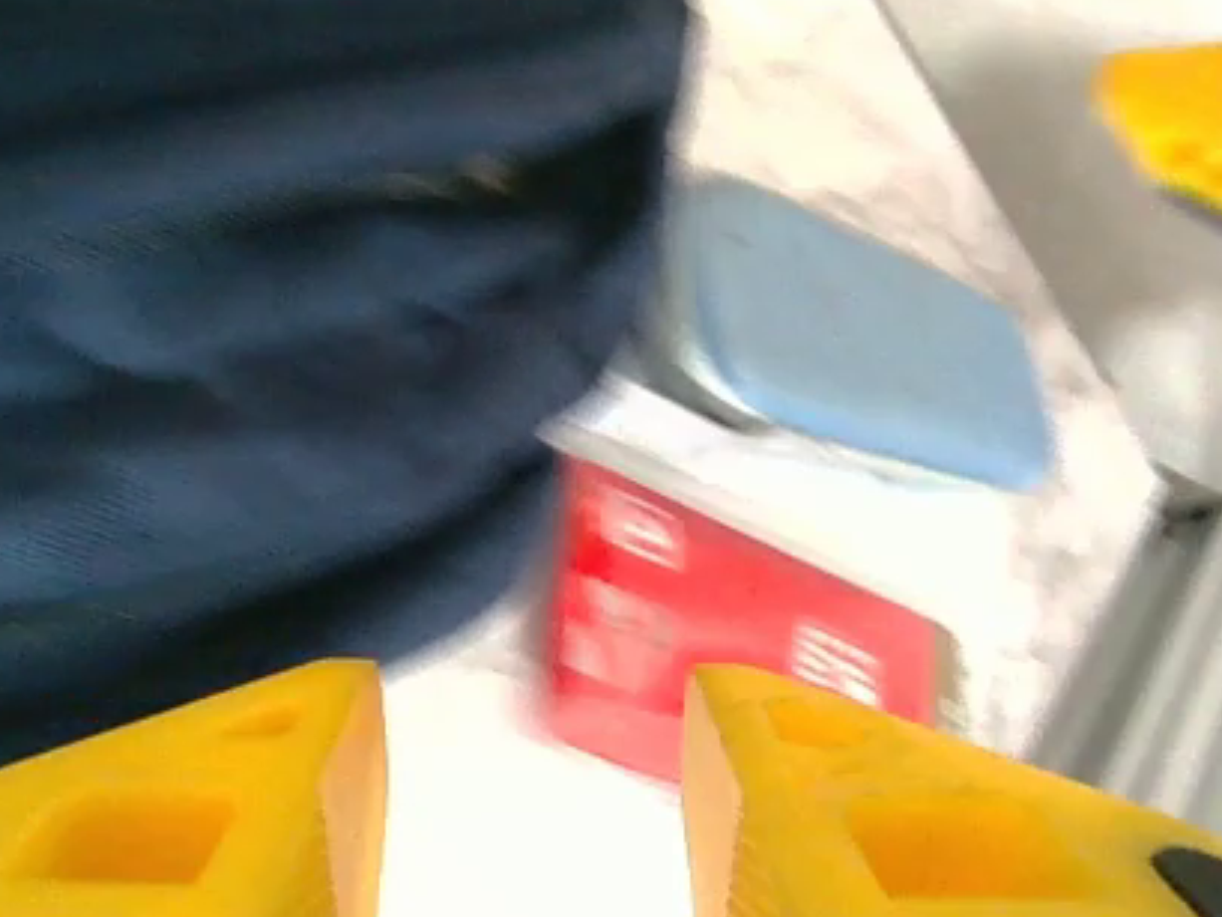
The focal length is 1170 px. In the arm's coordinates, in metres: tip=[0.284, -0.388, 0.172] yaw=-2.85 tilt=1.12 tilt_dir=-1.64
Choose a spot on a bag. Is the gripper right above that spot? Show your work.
Bag: pixel (126, 64)
Going straight down, the gripper lands at: (23, 848)
Offset right in the image ≈ -0.034 m, ignoring height (the point only appears right of the landing spot because of the viewpoint)
Offset up in the image ≈ 0.083 m
Image right, in the arm's axes = (cos(yaw), sin(yaw)) = (cos(-2.85), sin(-2.85)) = (-0.958, -0.287)
Image up, in the arm's axes = (-sin(yaw), cos(yaw)) = (0.287, -0.958)
Move = offset right · image right + offset up · image up = -0.034 · (-0.958, -0.287) + 0.083 · (0.287, -0.958) = (0.056, -0.070) m
New position = tip + move = (0.284, -0.388) + (0.056, -0.070) = (0.340, -0.458) m
Distance to move = √(0.056² + (-0.070)²) = 0.090 m
Lined up (within 0.02 m)? 0.090 ≥ 0.02, so no
